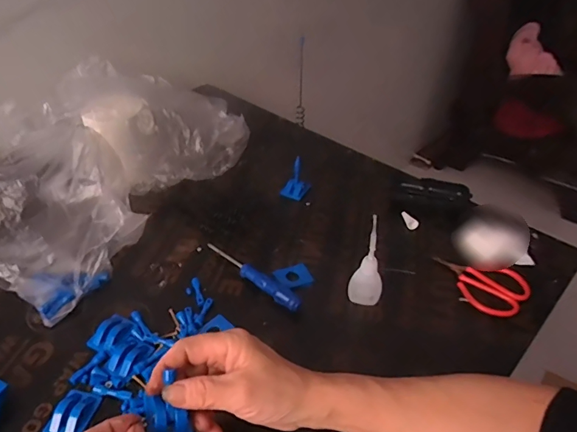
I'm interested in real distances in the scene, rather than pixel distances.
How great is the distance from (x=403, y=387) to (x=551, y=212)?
5.969 feet

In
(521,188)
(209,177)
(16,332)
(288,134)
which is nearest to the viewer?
(16,332)

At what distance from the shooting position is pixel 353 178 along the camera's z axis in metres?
0.69

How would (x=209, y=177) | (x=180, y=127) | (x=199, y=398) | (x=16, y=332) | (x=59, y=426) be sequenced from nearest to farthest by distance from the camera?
(x=199, y=398), (x=59, y=426), (x=16, y=332), (x=180, y=127), (x=209, y=177)

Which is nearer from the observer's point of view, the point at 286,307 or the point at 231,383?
the point at 231,383

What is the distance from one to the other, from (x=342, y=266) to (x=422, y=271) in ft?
0.33

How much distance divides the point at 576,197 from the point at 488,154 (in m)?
0.36

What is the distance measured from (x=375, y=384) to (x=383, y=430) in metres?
0.03

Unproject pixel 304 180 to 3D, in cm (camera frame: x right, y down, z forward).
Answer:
(2.4, -5.6, 68.0)

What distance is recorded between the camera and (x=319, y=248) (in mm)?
575

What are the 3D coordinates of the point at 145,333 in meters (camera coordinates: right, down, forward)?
(-0.151, 0.125, 0.457)

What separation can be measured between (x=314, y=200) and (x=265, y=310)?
0.709ft

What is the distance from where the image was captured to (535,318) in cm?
48.4

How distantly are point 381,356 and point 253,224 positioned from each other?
0.808 ft

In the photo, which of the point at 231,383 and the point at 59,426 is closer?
the point at 231,383

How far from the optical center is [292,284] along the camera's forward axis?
1.709 feet

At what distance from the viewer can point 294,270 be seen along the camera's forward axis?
1.774 ft

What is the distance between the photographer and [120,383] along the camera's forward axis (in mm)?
415

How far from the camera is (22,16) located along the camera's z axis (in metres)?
0.75

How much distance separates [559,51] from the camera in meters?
1.75

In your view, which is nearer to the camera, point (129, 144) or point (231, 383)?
point (231, 383)

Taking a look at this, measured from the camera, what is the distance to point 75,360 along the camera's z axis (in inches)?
17.08

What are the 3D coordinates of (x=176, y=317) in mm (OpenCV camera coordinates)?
(-123, 112, 476)
